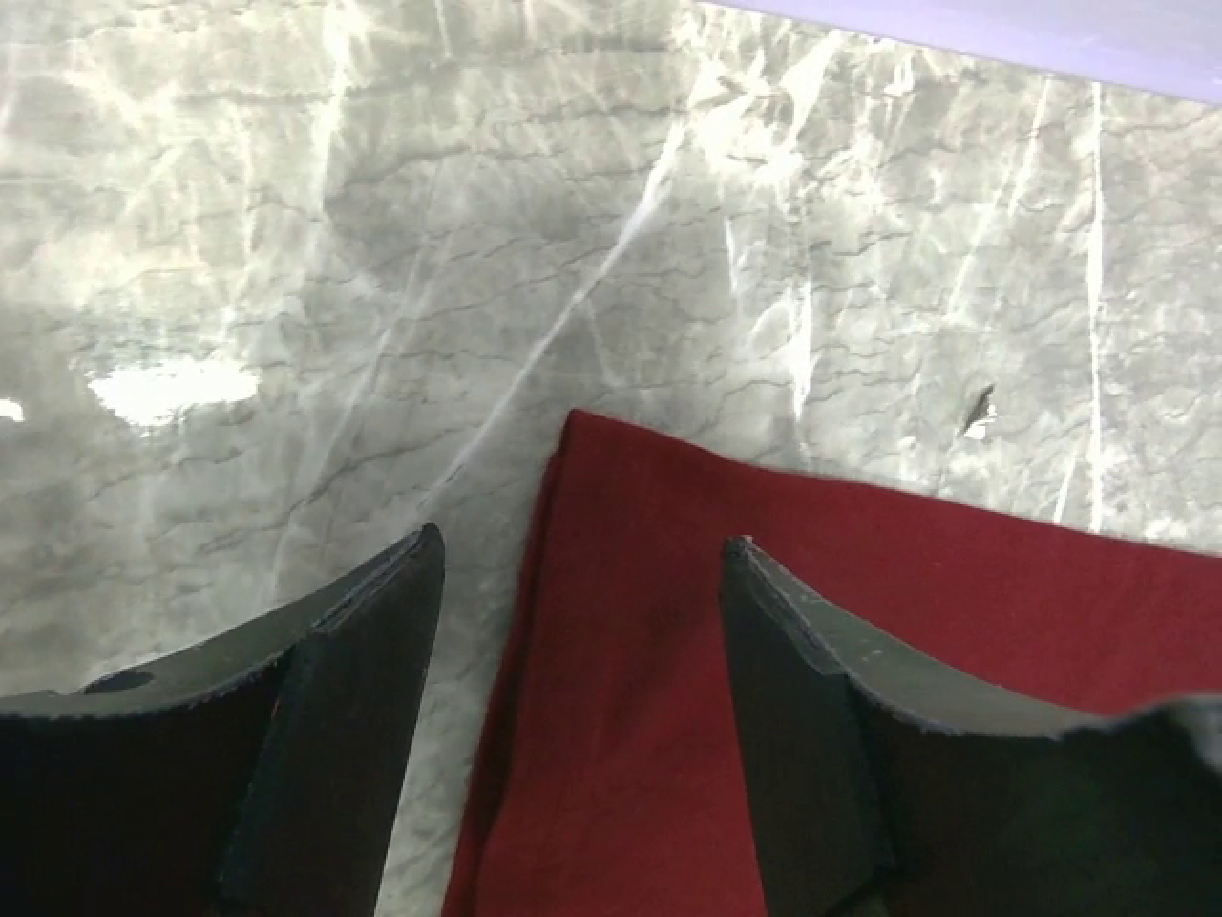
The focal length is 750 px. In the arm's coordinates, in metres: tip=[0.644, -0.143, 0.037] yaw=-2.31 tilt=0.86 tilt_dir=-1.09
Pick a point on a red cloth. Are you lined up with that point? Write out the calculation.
Red cloth: at (608, 803)
Spot straight below the gripper: (556, 539)
Offset right in the picture ≈ 0.013 m
Offset up in the picture ≈ -0.065 m
Picture right, in the arm's axes = (cos(yaw), sin(yaw)) = (cos(-2.31), sin(-2.31)) = (-0.674, -0.739)
Picture up, in the arm's axes = (-sin(yaw), cos(yaw)) = (0.739, -0.674)
Move = offset right × picture right + offset up × picture up = 0.013 × (-0.674, -0.739) + (-0.065) × (0.739, -0.674) = (-0.057, 0.034) m
Goal = tip + move = (0.644, -0.143) + (-0.057, 0.034) = (0.587, -0.109) m
Distance to move = √((-0.057)² + 0.034²) = 0.066 m
Lined up (within 0.02 m)? 0.066 ≥ 0.02, so no
